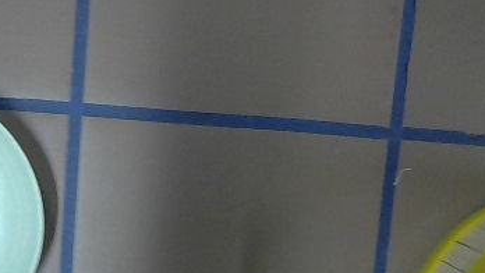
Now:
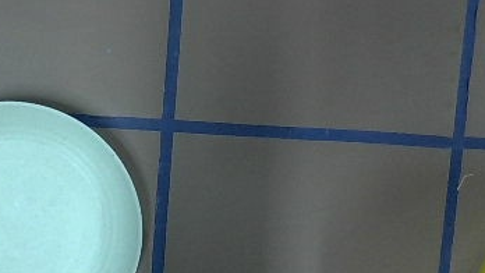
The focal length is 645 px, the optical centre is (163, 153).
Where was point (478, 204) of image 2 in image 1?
[418, 200]
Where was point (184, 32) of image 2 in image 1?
[95, 9]
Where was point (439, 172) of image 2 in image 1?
[375, 164]
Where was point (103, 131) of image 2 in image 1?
[4, 114]
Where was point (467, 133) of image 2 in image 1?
[405, 123]
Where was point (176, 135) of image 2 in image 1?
[85, 120]
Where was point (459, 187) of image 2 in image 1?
[396, 181]
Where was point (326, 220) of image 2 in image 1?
[249, 215]
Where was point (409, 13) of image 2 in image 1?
out of view
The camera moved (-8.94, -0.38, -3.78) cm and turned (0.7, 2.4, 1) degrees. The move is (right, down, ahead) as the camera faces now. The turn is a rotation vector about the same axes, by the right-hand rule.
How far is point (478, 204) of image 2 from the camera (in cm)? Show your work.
Same point in image 1: (418, 200)
Lens distortion: small
With the camera's turn undone = (418, 200) rotated by (-0.7, -2.4, -1) degrees = (388, 203)
Shift in x = 388 - 478 = -90 px
Pixels from centre = 388 - 163 = 225 px
Depth = (focal length * move right - pixels from centre * move ahead) / shift = (645 * (-8.94) - 225 * (-3.78)) / (-90) = (-5766.3 - (-850.5)) / (-90) = -4915.8 / (-90) = 54.6 cm
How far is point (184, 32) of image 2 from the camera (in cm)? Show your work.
Same point in image 1: (95, 9)
Lens distortion: small
With the camera's turn undone = (95, 9) rotated by (-0.7, -2.4, -1) degrees = (65, 18)
Shift in x = 65 - 184 = -119 px
Pixels from centre = 65 - 163 = -98 px
Depth = (focal length * move right - pixels from centre * move ahead) / shift = (645 * (-8.94) - (-98) * (-3.78)) / (-119) = (-5766.3 - 370.44) / (-119) = -6136.74 / (-119) = 51.6 cm
